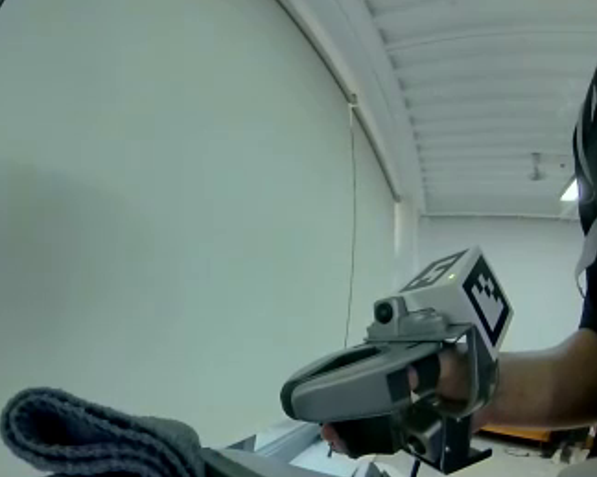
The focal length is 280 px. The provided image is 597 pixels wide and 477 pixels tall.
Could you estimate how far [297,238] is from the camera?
109.1 cm

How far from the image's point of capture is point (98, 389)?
0.340 meters

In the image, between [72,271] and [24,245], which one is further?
[72,271]

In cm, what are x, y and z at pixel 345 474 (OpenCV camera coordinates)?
(34.5, 115.2, 117.4)

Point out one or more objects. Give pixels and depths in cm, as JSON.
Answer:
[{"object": "cloth", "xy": [102, 441], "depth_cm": 5.2}]

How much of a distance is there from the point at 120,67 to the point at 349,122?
1.707 metres

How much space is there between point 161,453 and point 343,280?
1.546 metres

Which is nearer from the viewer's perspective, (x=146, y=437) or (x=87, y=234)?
(x=146, y=437)

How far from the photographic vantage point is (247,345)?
75.2 cm

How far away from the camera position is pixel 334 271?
1.438 meters

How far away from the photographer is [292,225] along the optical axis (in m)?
1.064

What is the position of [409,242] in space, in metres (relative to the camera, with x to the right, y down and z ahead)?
(1.286, 0.012, 3.436)

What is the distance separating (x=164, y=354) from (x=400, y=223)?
11.123ft

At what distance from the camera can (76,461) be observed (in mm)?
44

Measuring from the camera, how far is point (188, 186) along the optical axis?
62.1 centimetres

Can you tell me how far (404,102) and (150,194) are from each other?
8.374 ft

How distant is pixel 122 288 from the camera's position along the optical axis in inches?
16.78

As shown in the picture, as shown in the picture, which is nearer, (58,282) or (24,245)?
(24,245)
